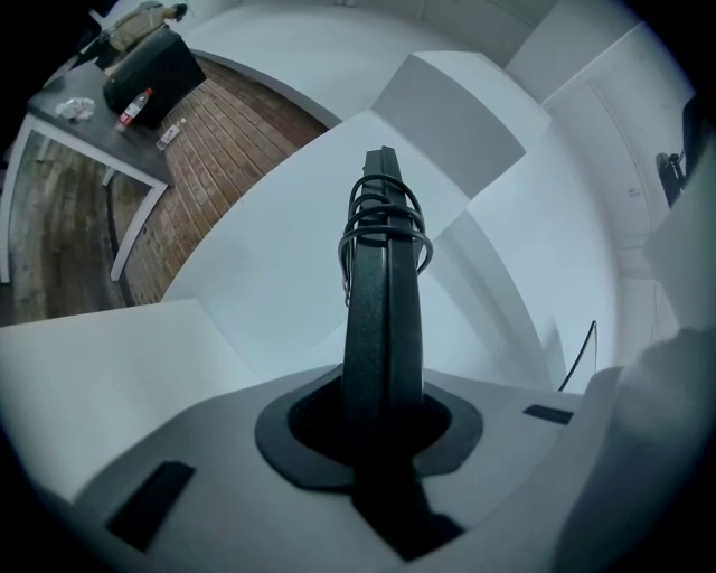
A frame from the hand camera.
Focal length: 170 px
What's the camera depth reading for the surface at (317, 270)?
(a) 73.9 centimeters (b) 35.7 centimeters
b
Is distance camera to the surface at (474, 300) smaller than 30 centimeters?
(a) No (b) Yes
a
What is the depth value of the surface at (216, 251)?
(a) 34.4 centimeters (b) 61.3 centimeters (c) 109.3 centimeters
a
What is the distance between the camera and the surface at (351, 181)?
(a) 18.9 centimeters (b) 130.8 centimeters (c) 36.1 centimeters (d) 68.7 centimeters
c
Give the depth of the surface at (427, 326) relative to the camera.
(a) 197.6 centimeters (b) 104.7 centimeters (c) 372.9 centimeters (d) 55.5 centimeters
d
